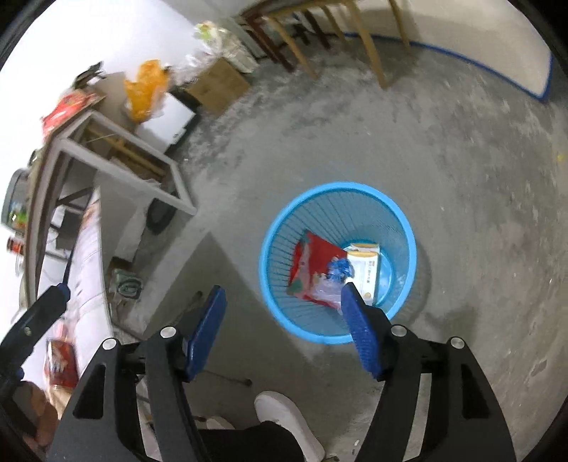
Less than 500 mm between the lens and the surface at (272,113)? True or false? False
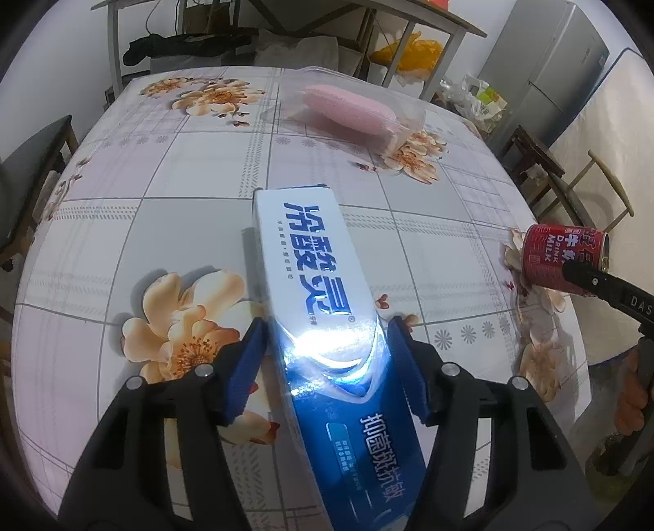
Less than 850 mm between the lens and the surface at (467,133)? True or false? True
